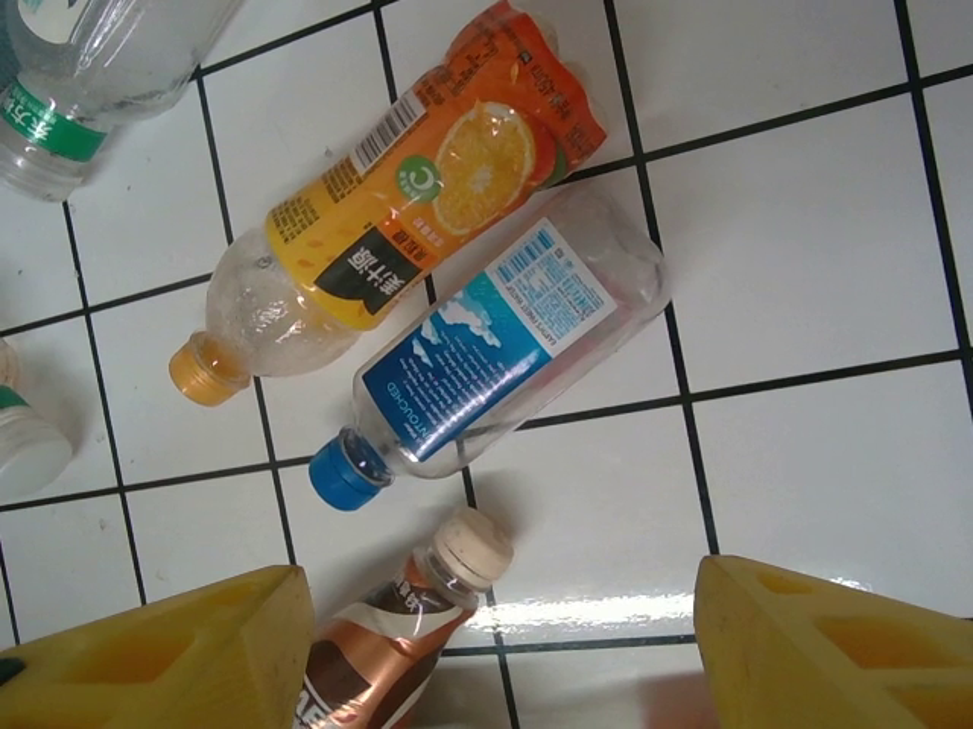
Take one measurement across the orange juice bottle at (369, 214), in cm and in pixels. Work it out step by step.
Physical size ≈ 5.3 cm
Edges: (331, 167), (421, 279)
Size in the image = √((421 − 331)² + (279 − 167)²) = 144 px
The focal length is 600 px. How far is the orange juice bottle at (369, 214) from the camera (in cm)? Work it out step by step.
Distance = focal length × physical size ÷ size in the image = 600 × 5.3 ÷ 144 = 22.1 cm
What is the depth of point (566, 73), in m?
0.196
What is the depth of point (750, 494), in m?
0.241
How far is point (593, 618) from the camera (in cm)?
26.1
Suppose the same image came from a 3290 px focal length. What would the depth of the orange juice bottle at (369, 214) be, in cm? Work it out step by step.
Distance = focal length × physical size ÷ size in the image = 3290 × 5.3 ÷ 144 = 121.1 cm
